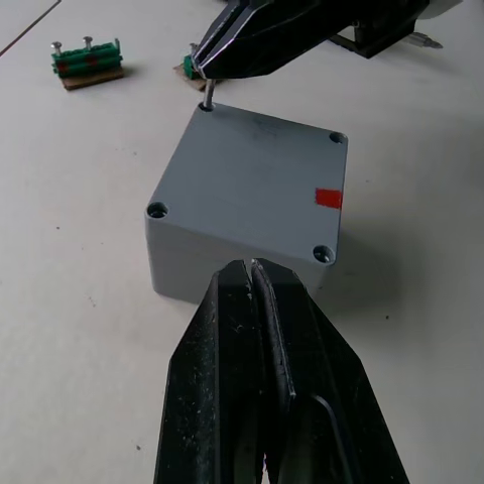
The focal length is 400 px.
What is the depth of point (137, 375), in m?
0.167
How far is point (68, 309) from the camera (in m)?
0.182
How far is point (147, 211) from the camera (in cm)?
14.7
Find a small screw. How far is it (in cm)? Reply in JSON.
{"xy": [206, 99], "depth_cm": 17.9}
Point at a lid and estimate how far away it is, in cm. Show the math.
Position in the image: (251, 176)
Edge pixels: (169, 162), (340, 205)
Size in the image = √((340 − 169)² + (205 − 162)²) = 176 px
Real size ≈ 6.9 cm
Depth = focal length × real size ÷ size in the image = 400 × 6.9 ÷ 176 = 15.7 cm
